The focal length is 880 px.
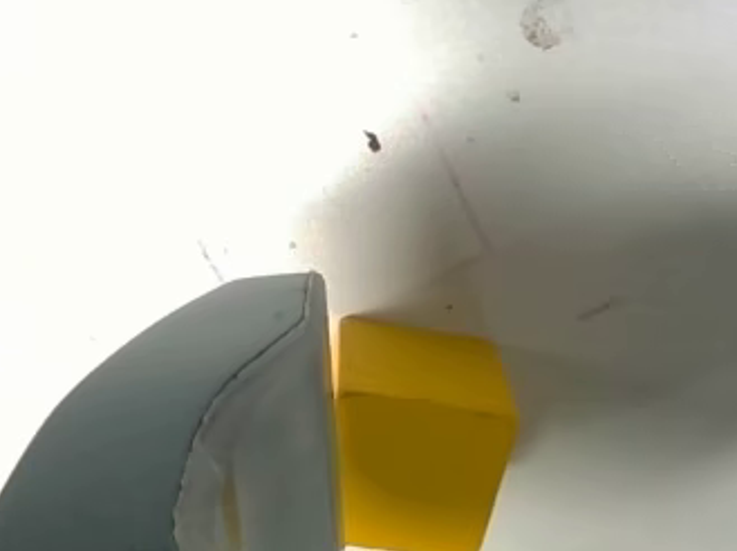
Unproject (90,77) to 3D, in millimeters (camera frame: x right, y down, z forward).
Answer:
(-63, -45, 200)

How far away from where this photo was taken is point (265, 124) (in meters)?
0.204

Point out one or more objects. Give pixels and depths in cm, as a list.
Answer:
- yellow cube [422, 437]: 18.7 cm

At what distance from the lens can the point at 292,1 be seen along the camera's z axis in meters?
0.196

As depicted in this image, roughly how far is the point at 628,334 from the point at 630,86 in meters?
0.061

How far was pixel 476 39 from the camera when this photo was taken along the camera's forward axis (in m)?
0.199

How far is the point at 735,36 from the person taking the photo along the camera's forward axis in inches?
7.88

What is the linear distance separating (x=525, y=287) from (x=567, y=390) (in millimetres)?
31

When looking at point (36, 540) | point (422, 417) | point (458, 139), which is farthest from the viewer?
point (458, 139)

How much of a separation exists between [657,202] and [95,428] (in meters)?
0.160

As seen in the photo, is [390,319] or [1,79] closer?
[1,79]

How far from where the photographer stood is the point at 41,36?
7.74 inches

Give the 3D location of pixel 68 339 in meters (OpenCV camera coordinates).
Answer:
(-0.078, 0.016, 0.221)

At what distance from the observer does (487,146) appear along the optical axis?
0.207m

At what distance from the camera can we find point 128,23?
196 millimetres

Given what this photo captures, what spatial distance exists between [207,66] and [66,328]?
0.076 meters

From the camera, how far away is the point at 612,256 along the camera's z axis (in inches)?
8.52

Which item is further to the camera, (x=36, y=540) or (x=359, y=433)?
(x=359, y=433)
